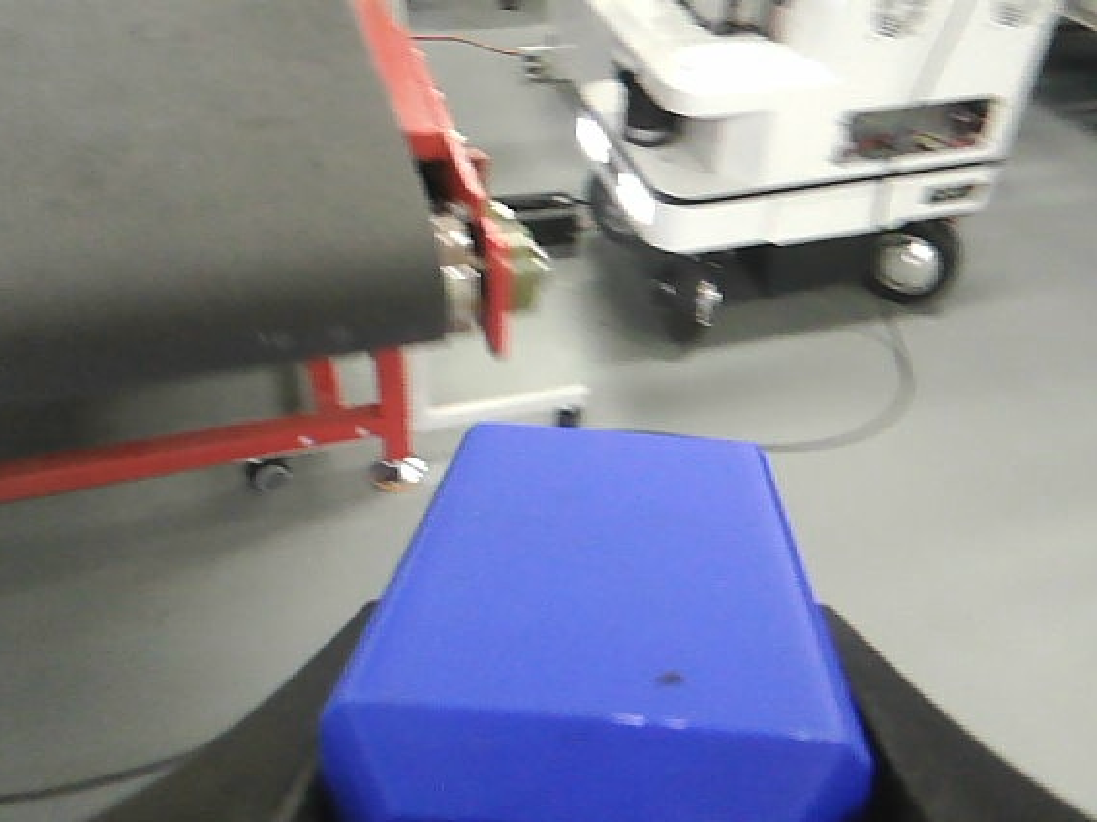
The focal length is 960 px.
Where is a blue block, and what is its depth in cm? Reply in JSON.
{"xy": [599, 640], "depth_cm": 9.3}
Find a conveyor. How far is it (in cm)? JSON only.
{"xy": [177, 175], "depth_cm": 64.7}
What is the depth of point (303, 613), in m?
1.35
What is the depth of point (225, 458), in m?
1.37
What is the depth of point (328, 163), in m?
0.67
